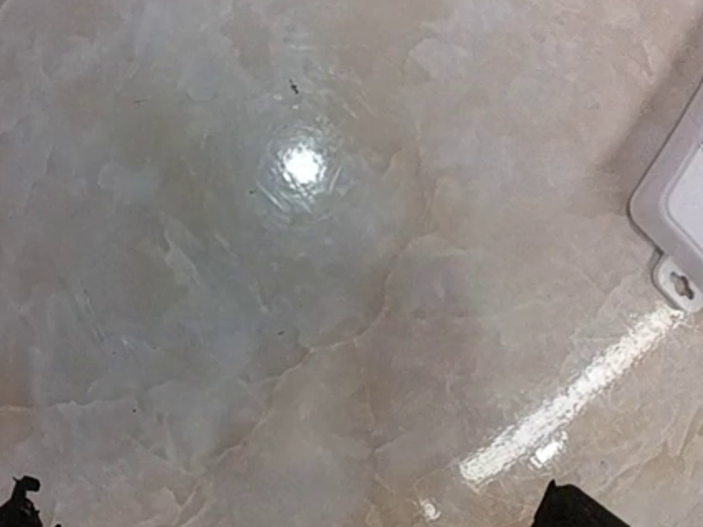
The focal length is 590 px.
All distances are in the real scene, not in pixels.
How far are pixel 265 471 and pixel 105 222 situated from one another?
0.379ft

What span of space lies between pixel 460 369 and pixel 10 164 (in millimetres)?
198

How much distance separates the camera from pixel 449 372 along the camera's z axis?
21.4 cm

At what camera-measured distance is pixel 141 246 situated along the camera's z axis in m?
0.212

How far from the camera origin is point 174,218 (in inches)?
8.32

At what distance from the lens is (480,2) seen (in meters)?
0.207

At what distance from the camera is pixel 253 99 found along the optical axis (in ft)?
0.687

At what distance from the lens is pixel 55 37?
208mm

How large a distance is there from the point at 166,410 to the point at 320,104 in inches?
5.15

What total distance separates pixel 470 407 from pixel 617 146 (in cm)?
11.5

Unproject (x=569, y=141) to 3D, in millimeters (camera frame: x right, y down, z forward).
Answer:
(84, -46, 210)

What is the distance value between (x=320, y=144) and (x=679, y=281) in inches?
5.98

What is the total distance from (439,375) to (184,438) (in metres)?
0.101

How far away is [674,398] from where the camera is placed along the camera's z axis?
0.702 ft

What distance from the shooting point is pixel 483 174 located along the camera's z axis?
0.210 meters

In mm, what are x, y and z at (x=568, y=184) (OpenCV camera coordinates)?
(82, -29, 210)

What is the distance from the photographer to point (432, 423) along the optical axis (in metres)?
0.215

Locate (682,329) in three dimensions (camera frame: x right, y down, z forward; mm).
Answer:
(136, 28, 213)
